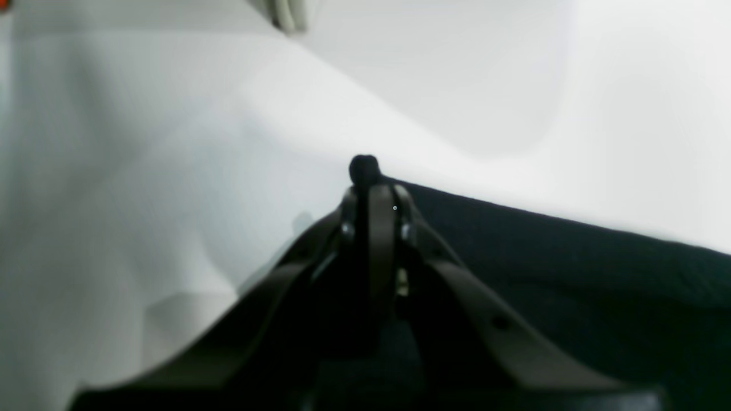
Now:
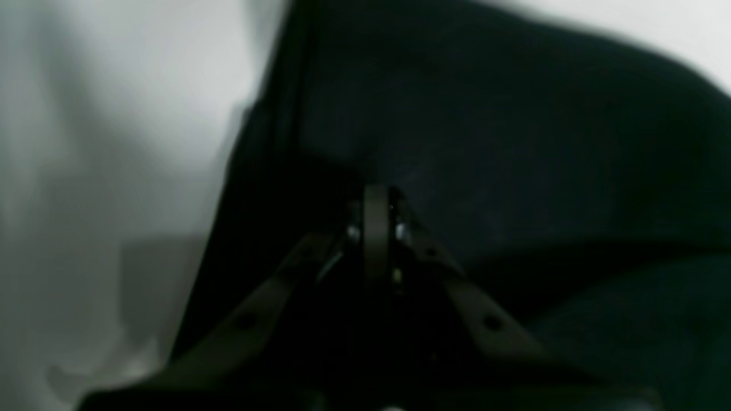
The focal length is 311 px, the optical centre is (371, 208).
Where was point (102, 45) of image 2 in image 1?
[145, 348]
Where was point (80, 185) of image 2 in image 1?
out of view
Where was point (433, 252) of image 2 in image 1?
on the gripper
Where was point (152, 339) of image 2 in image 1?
out of view
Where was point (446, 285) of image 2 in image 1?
on the gripper
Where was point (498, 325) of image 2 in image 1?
on the gripper
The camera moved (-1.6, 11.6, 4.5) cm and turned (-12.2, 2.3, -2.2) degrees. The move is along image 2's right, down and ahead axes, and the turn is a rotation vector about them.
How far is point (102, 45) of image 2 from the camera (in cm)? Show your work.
Match in image 1: (145, 348)
Lens distortion: small
Without the rotation = (145, 348) rotated by (12.2, -2.3, 2.2) degrees = (138, 269)
Shift in y = 269 − 45 = 224 px
Pixels from centre = 269 − 208 = 61 px
Depth = (focal length × move down − pixels from centre × move ahead) ÷ shift = (311 × 11.6 − 61 × 4.5) ÷ 224 = (3607.6 − 274.5) ÷ 224 = 3333.1 ÷ 224 = 14.9 cm
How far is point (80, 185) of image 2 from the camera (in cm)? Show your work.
Match in image 1: out of view, so can't triangulate
Depth ≈ 15.0 cm
